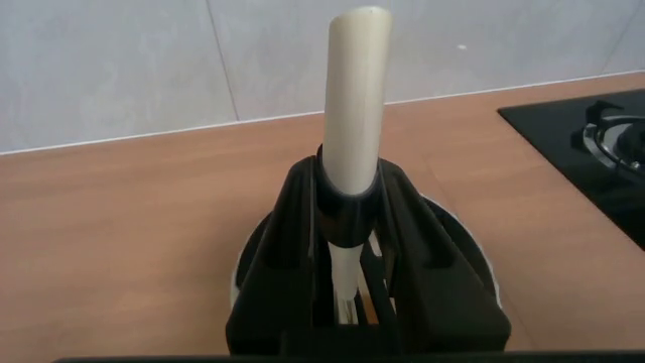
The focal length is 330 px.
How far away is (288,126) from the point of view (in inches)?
25.21

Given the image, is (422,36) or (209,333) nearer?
(209,333)

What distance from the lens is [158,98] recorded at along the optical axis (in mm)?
625

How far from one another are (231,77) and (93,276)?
0.398 metres

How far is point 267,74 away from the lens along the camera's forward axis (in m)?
0.623

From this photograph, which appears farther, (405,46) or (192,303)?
(405,46)

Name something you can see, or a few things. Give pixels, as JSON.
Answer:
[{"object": "smooth cream handle", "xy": [355, 101]}]

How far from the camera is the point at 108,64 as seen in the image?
0.568m

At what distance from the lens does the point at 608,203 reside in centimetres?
47.6

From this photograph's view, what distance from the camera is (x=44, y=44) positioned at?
0.533m

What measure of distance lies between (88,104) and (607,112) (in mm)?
1010

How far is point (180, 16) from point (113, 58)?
0.144m

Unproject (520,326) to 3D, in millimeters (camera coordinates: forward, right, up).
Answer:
(349, 216, -153)

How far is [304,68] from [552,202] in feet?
1.543

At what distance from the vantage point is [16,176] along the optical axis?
54.1 centimetres

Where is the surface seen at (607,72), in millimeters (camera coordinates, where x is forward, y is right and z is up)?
(744, 659, 255)

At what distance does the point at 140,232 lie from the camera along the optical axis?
0.450m

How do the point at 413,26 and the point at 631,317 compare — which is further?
the point at 413,26
